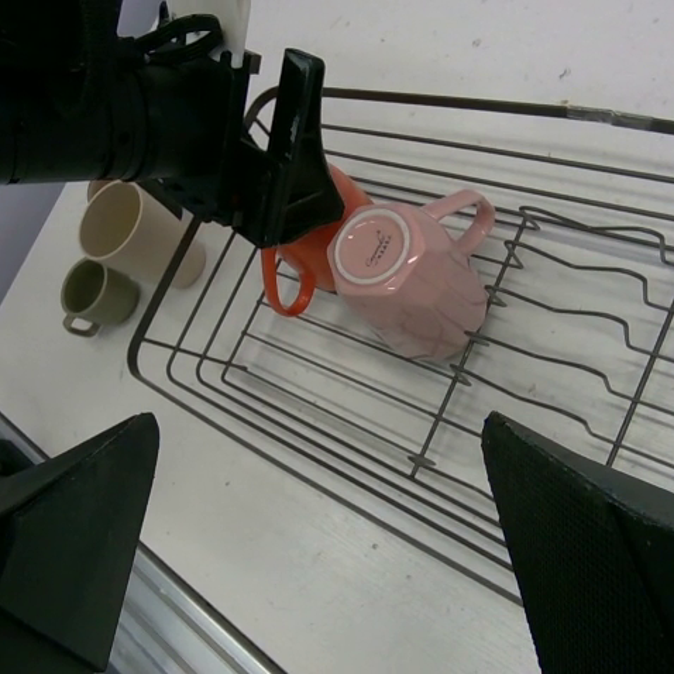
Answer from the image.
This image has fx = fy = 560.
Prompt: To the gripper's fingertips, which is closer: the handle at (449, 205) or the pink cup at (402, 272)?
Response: The pink cup.

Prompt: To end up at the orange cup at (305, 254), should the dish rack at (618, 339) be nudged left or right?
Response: Left.

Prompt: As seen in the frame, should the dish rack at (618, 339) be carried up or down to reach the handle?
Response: Up.

